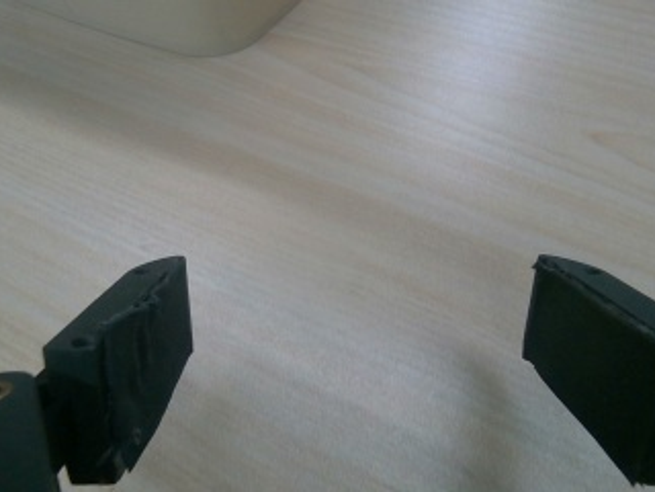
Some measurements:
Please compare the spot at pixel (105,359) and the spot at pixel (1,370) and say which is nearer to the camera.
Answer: The spot at pixel (105,359).
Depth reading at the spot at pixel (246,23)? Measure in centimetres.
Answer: About 18.3 cm.
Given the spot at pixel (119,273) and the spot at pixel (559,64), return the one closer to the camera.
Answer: The spot at pixel (119,273).
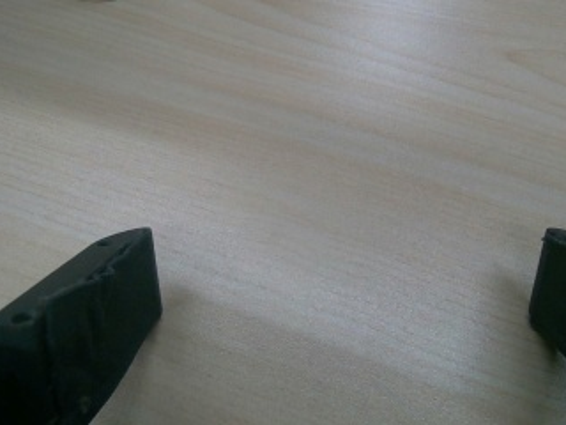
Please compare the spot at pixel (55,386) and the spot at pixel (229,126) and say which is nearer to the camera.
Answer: The spot at pixel (55,386).
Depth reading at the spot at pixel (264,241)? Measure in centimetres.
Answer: About 11.0 cm.
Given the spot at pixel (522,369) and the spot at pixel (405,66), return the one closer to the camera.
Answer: The spot at pixel (522,369).
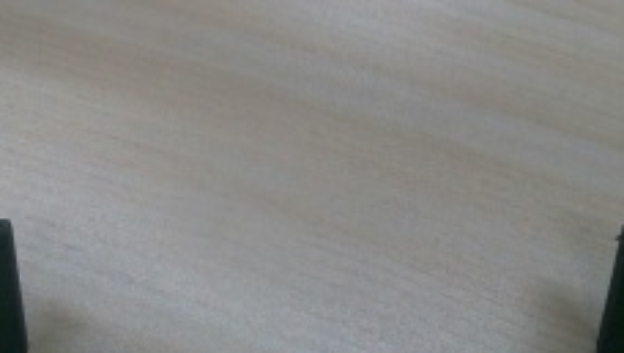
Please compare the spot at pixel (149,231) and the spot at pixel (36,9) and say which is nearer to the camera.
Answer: The spot at pixel (149,231).
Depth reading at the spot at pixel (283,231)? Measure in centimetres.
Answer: About 11.0 cm.
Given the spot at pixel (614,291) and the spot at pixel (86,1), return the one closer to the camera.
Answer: The spot at pixel (614,291).
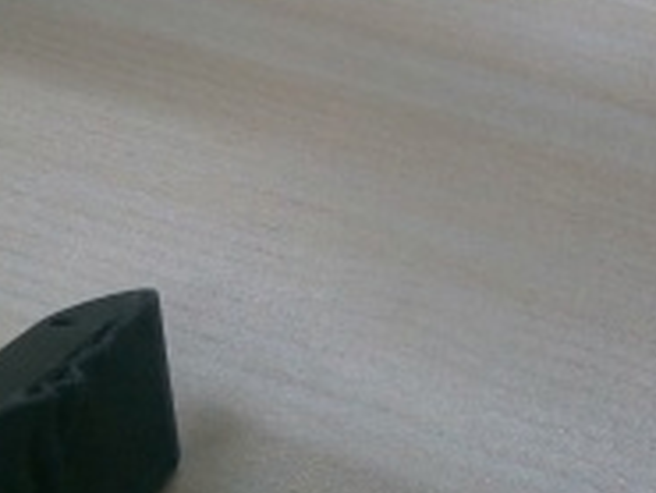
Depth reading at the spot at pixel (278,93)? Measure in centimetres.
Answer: About 13.1 cm.
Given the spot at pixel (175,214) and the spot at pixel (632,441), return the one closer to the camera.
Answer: The spot at pixel (632,441).
